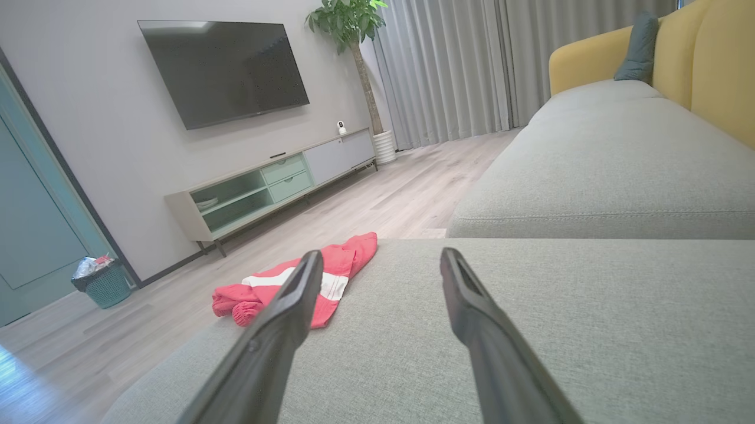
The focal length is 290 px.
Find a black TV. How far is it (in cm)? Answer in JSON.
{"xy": [226, 62], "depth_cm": 224.3}
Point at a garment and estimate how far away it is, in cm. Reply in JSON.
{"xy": [242, 299], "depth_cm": 41.1}
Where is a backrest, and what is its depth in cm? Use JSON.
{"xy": [680, 24], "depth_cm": 111.0}
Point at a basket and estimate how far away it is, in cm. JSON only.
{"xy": [106, 287], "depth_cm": 169.7}
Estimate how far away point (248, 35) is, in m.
2.382
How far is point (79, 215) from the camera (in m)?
1.754
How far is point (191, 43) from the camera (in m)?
2.041
